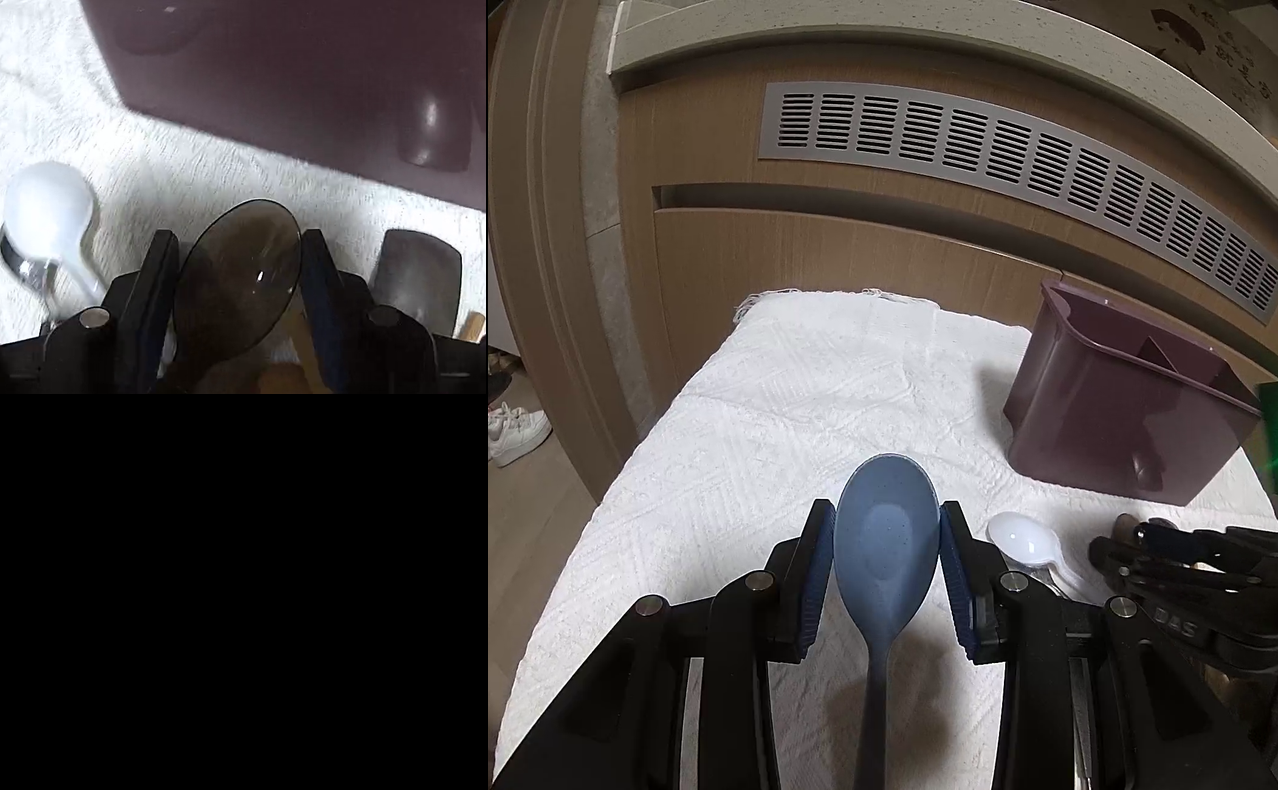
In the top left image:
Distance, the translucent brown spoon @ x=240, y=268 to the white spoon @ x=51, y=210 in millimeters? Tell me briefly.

Estimated: 69 mm.

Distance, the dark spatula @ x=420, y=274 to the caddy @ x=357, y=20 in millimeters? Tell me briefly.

Estimated: 85 mm.

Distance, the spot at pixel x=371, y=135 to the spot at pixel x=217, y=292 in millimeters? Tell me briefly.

Estimated: 63 mm.

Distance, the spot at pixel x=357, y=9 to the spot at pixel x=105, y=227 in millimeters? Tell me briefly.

Estimated: 101 mm.

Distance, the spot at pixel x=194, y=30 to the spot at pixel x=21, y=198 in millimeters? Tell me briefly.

Estimated: 89 mm.

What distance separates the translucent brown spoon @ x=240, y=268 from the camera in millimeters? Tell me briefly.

116 mm or so.

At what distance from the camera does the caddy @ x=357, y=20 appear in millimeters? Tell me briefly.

About 76 mm.

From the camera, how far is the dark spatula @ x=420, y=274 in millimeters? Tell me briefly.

122 mm or so.

